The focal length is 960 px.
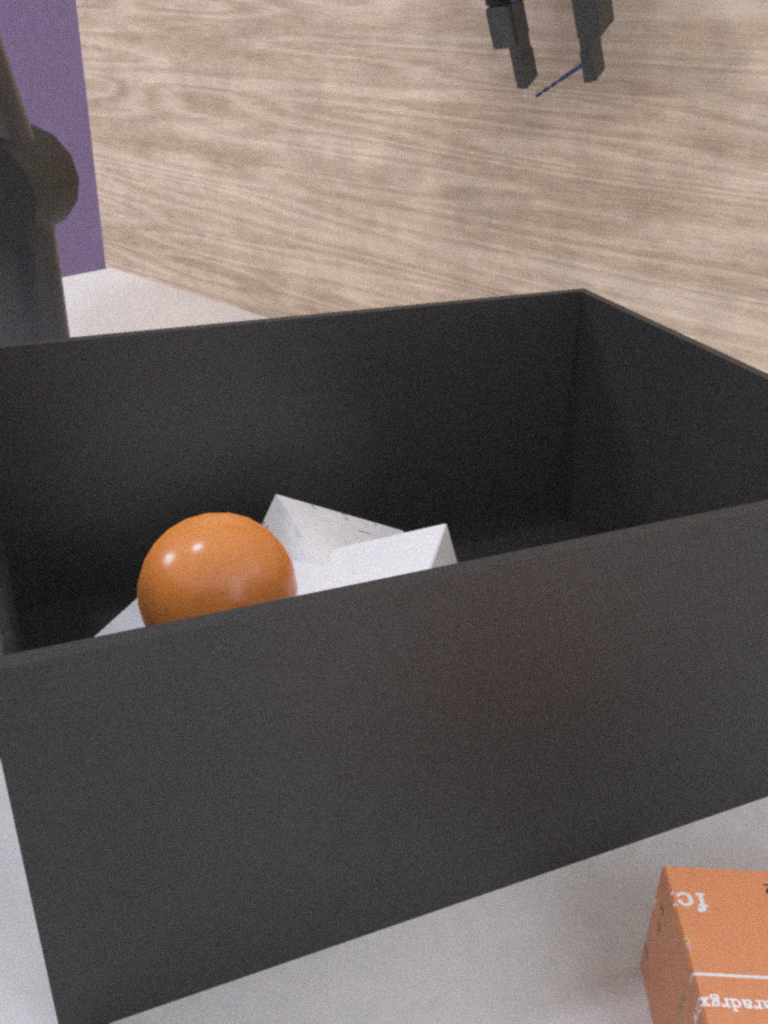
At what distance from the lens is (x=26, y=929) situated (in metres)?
0.395

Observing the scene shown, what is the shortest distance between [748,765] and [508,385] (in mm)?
306

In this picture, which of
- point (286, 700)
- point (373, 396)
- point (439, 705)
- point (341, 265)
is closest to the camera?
point (286, 700)

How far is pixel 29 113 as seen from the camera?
123.16 inches

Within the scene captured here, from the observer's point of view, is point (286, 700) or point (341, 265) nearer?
point (286, 700)

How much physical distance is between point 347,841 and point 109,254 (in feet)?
3.704

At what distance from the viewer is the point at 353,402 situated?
0.619m

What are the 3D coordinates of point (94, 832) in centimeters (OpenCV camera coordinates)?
(-9.6, 10.6, 31.6)

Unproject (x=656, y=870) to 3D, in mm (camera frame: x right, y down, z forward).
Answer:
(123, 161, 431)

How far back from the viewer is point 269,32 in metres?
0.990

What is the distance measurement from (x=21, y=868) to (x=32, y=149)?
0.613m

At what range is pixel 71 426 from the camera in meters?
0.553

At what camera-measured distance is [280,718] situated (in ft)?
1.068

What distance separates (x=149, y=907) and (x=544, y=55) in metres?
0.727

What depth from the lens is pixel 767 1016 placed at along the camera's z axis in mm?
307

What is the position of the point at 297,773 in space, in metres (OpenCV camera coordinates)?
(-0.031, 0.093, 0.340)

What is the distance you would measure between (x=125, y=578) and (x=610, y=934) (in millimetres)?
361

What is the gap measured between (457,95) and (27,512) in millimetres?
557

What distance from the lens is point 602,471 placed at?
26.01 inches

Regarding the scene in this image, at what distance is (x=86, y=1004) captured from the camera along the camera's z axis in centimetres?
35.1

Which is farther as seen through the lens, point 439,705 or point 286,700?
point 439,705

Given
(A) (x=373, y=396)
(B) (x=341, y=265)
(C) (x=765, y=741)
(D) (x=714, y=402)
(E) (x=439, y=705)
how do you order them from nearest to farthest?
1. (E) (x=439, y=705)
2. (C) (x=765, y=741)
3. (D) (x=714, y=402)
4. (A) (x=373, y=396)
5. (B) (x=341, y=265)

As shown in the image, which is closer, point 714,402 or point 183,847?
point 183,847
